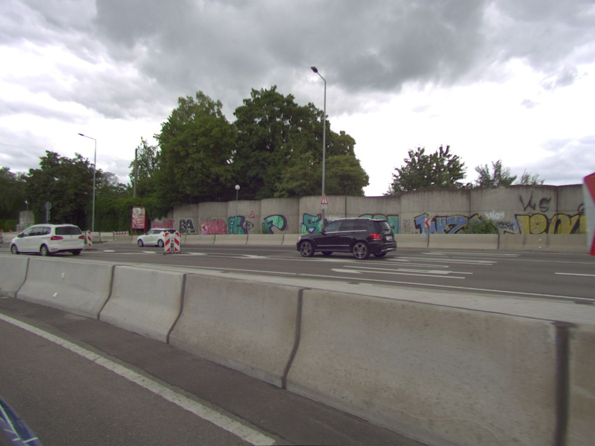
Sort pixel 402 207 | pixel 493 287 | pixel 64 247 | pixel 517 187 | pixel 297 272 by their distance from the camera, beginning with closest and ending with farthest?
1. pixel 493 287
2. pixel 297 272
3. pixel 64 247
4. pixel 517 187
5. pixel 402 207

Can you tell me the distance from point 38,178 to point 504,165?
167ft

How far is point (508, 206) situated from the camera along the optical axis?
22.7 meters

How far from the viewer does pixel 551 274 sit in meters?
9.74

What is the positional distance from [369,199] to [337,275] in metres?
21.2

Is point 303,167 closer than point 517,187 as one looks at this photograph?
No

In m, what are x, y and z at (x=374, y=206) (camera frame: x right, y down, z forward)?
(6.34, -1.37, 30.76)

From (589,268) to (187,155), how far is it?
35.7 meters

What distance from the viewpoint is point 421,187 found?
2921 centimetres

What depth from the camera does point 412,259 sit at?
47.2 ft

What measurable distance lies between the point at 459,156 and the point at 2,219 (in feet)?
249

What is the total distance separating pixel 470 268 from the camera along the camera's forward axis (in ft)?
36.8

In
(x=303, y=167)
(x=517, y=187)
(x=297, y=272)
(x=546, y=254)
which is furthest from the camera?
(x=303, y=167)

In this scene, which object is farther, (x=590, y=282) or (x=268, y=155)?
(x=268, y=155)

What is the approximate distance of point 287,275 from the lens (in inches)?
422

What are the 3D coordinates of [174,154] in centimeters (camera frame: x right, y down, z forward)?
(-1271, -696, 3838)

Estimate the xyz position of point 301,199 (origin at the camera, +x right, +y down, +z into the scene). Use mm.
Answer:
(322, -2034, 32118)

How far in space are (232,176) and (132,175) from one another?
3826 centimetres

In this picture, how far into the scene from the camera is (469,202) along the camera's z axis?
81.9ft

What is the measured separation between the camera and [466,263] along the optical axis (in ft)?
42.2

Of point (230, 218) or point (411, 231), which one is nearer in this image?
point (411, 231)

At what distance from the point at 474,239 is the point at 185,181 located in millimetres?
29757

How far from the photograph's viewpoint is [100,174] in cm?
5255
